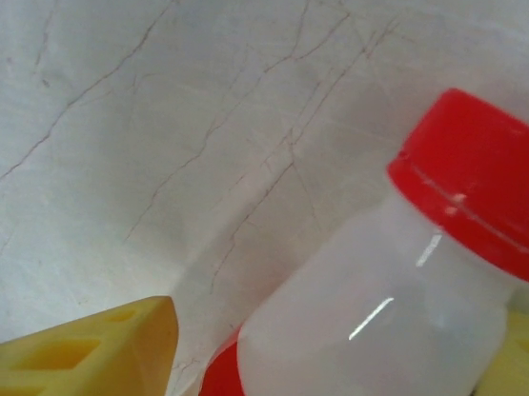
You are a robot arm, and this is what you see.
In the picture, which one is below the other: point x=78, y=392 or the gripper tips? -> point x=78, y=392
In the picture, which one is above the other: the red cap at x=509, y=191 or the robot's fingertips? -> the red cap at x=509, y=191
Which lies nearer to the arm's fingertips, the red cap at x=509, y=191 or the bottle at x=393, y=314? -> bottle
